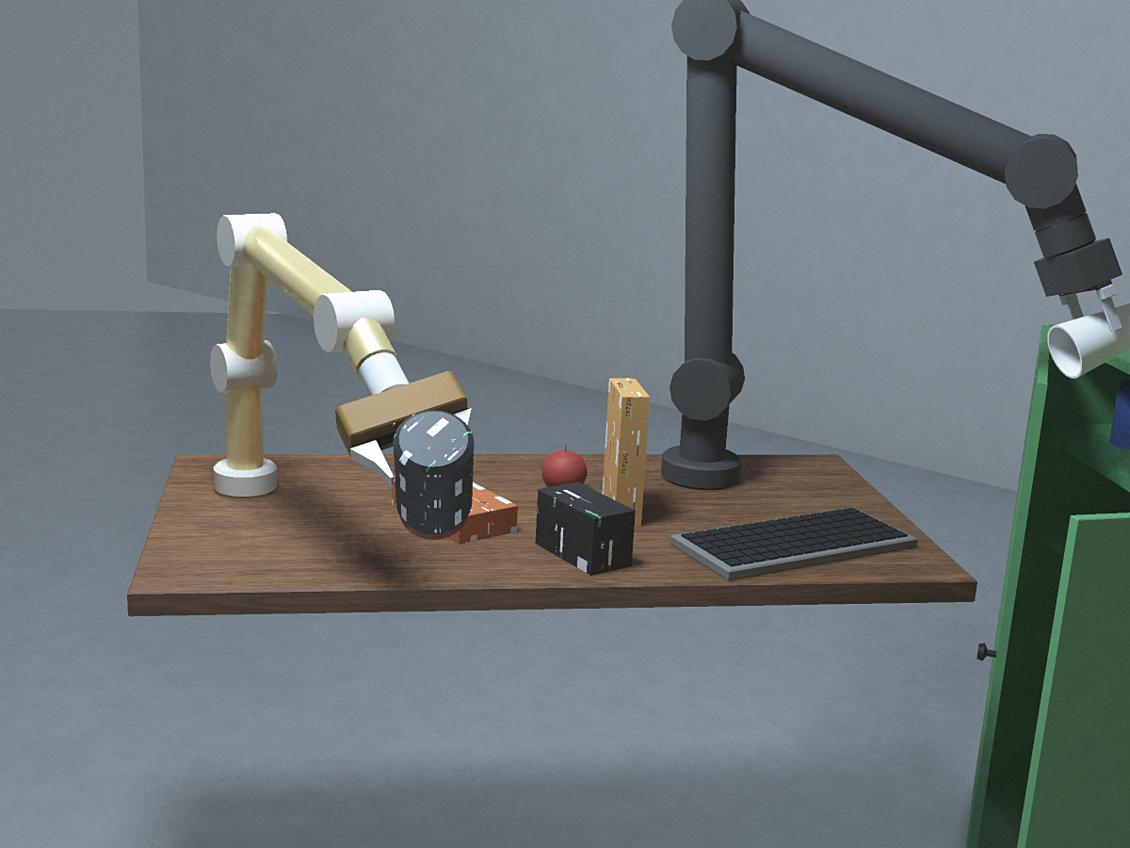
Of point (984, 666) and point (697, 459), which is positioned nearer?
point (697, 459)

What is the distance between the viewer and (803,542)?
5.894 ft

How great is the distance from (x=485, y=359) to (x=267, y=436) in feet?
4.223

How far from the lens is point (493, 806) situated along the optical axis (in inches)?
98.47

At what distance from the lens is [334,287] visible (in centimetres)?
160.4

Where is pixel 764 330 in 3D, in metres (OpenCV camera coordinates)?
(0.681, -0.320, 4.808)

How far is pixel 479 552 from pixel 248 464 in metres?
0.370

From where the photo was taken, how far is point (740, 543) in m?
1.787

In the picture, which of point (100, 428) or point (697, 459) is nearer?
point (697, 459)

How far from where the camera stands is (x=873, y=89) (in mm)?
1837

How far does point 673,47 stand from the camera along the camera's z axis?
480.6 cm

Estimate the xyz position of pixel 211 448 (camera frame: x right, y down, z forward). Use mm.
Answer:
(-1100, 78, 4376)

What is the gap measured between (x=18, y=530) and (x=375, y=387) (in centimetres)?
247.3

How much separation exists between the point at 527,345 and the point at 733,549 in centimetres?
374.5

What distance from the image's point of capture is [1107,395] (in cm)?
246.6

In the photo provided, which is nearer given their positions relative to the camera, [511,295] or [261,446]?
[261,446]

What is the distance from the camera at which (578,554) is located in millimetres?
1712
